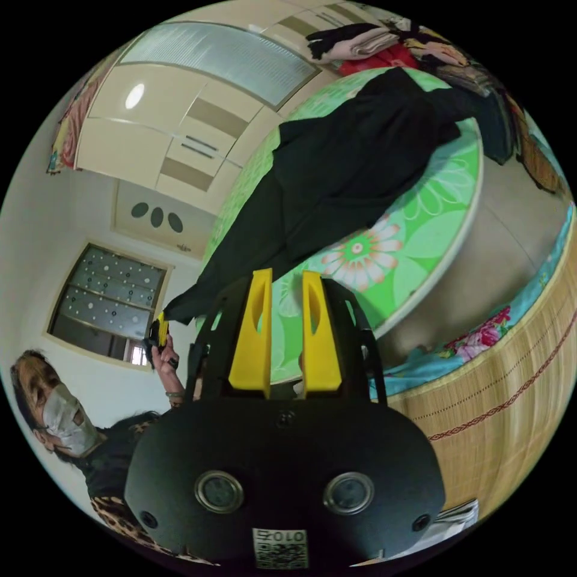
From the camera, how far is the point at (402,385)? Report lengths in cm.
Roughly 36.3 centimeters.
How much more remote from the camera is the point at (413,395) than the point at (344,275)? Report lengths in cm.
The point at (413,395) sits 15.4 centimeters further back.
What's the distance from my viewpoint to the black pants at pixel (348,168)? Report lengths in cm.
12.7 centimeters.
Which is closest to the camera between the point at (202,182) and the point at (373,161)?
Pretty sure it's the point at (373,161).
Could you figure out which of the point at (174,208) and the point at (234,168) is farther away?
The farther one is the point at (174,208).
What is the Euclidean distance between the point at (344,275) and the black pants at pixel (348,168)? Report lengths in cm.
approx 10.8 centimeters
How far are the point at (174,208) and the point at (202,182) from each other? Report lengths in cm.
They're about 118.9 centimeters apart.
